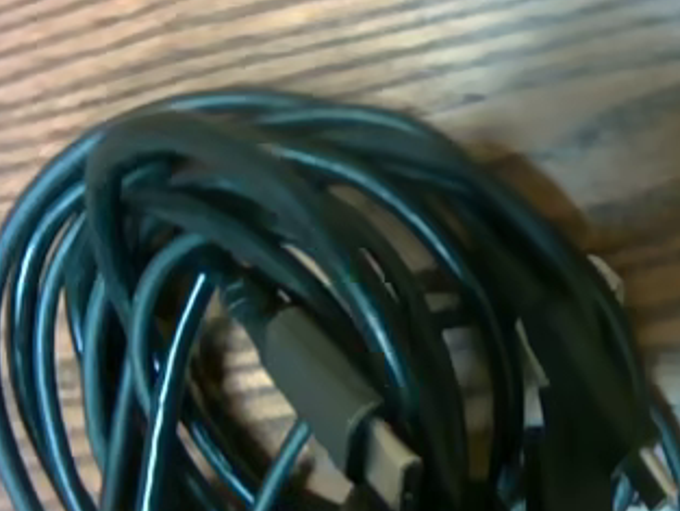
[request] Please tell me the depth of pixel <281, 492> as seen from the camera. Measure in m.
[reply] 0.139 m.
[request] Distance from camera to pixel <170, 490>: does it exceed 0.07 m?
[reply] Yes.
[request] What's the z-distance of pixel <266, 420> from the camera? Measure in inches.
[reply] 5.6 in.
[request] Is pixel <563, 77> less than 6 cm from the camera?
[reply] No.
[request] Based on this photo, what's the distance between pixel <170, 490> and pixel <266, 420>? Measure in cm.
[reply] 2.1 cm.
